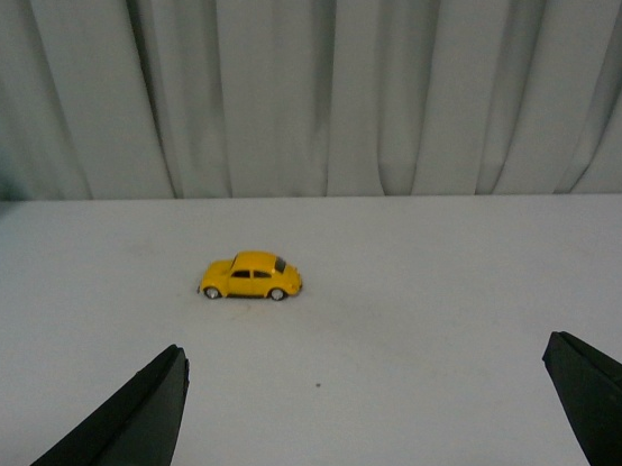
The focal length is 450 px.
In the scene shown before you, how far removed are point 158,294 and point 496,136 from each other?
51.7 centimetres

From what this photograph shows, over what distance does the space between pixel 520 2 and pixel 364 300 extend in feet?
1.35

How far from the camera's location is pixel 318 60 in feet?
1.98

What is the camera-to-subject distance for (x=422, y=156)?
2.162 ft

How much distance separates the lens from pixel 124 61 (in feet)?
1.89

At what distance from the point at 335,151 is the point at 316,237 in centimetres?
12.8

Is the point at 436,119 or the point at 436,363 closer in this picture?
the point at 436,363

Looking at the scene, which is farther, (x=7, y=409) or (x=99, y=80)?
(x=99, y=80)

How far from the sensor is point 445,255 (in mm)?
614

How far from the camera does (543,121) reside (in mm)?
629

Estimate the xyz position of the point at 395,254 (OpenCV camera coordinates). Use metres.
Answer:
(0.117, 0.030, 0.618)

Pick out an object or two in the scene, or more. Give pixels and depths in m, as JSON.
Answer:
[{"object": "toy", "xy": [252, 277], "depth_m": 0.477}]

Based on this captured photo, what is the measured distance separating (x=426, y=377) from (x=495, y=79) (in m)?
0.41

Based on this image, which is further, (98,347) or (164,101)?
(164,101)

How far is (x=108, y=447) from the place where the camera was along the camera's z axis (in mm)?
68

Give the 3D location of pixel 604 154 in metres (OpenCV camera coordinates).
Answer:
(0.430, -0.115, 0.653)

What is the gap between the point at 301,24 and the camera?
573 mm

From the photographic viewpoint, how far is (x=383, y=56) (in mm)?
595
